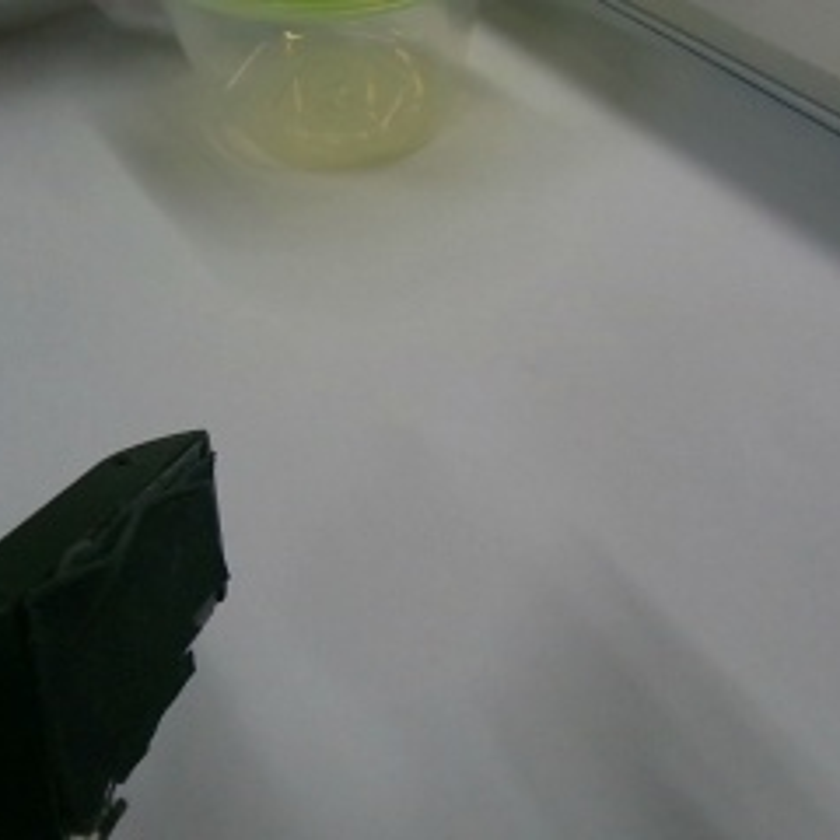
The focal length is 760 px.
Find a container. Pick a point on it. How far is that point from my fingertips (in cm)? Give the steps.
Where the fingertips would meet: pixel (552, 463), depth ≈ 11.2 cm
Container: pixel (330, 75), depth ≈ 25.2 cm
Forward = object depth − fingertip depth = 25.2 − 11.2 = 14.0 cm
Right of the fingertips ≈ -6.3 cm
Down from the fingertips ≈ -12.1 cm
Distance = √(forward² + right² + down²) = √(14.0² + (-6.3)² + (-12.1)²) = 19.5 cm
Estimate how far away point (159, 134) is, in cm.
24.2
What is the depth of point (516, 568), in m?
0.156
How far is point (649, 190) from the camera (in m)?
0.216
